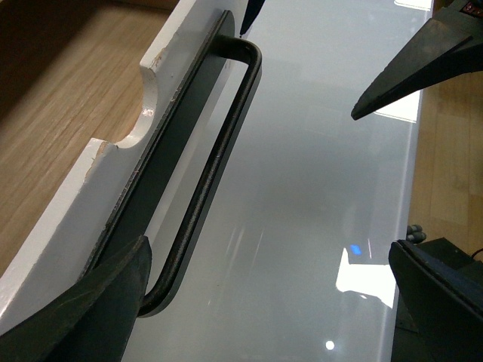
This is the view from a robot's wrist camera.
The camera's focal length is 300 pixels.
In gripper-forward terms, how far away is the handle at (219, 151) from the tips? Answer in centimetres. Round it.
6
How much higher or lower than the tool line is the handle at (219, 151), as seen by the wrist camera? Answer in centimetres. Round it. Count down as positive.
-1
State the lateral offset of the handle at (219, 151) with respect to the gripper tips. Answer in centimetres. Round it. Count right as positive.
-2
